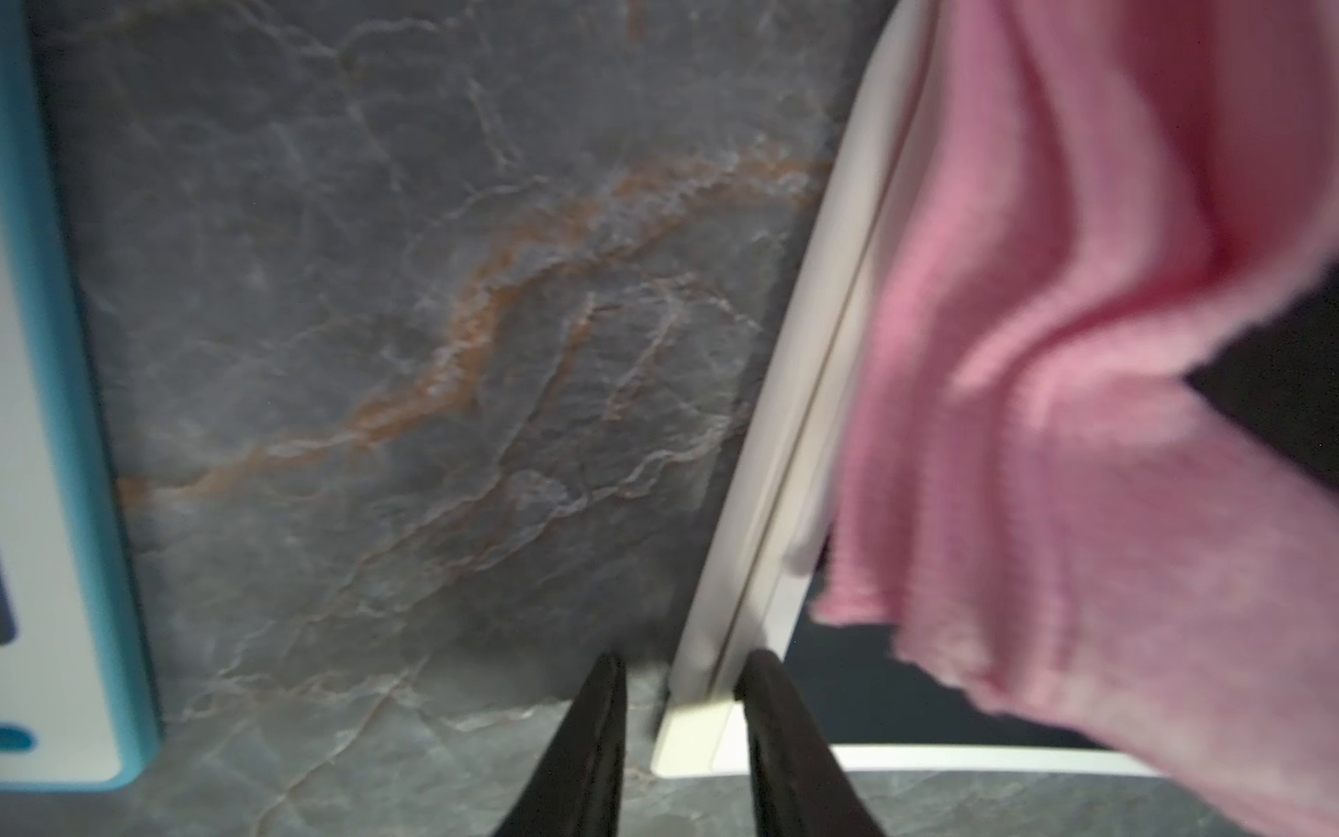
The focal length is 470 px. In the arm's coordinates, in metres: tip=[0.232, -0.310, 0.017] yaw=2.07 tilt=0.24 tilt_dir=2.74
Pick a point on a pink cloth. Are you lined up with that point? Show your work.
Pink cloth: pixel (1127, 129)
Where the gripper would land: (670, 675)
Offset right in the picture ≈ 0.059 m
Offset up in the picture ≈ 0.092 m
Picture right, in the arm's axes = (cos(yaw), sin(yaw)) = (cos(2.07), sin(2.07)) = (-0.479, 0.878)
Picture up, in the arm's axes = (-sin(yaw), cos(yaw)) = (-0.878, -0.479)
Move = offset right · picture right + offset up · picture up = 0.059 · (-0.479, 0.878) + 0.092 · (-0.878, -0.479) = (-0.109, 0.008) m
Goal = tip + move = (0.232, -0.310) + (-0.109, 0.008) = (0.123, -0.302) m
Length of the move = √((-0.109)² + 0.008²) = 0.109 m
Lined up (within 0.02 m)? 0.109 ≥ 0.02, so no
